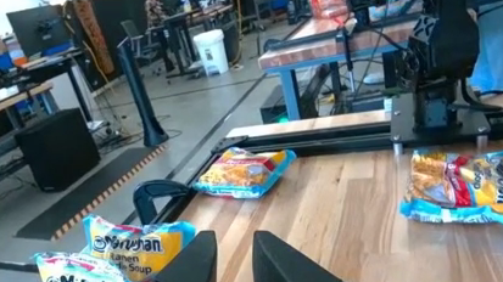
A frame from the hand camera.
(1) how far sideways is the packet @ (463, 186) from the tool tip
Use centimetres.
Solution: About 27.1 centimeters right.
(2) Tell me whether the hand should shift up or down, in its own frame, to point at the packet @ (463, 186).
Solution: Move the gripper down.
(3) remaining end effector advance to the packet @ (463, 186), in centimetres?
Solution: Around 30.1 centimeters forward.
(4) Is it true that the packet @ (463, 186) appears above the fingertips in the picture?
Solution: Yes.
